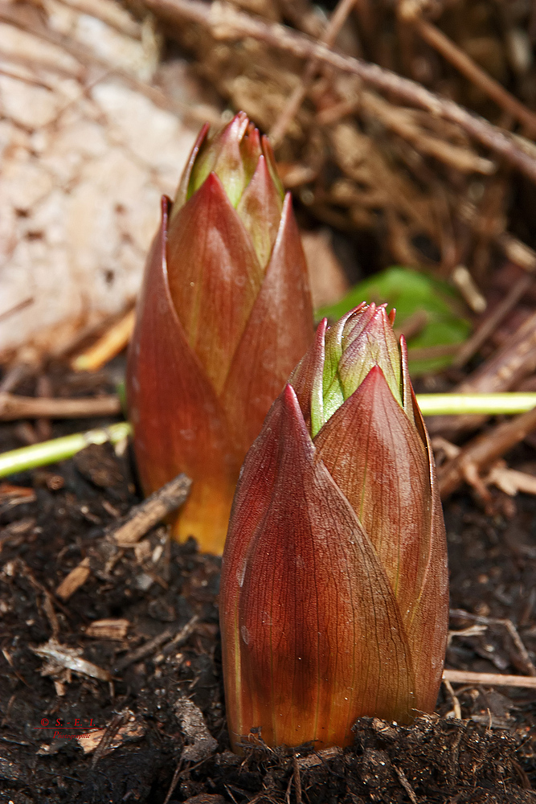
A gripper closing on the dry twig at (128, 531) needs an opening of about 0.5 cm.
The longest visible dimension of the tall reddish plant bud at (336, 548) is 7.3 cm.
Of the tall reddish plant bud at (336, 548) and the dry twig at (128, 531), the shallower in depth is the tall reddish plant bud.
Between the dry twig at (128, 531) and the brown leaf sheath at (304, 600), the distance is 6.5 cm.
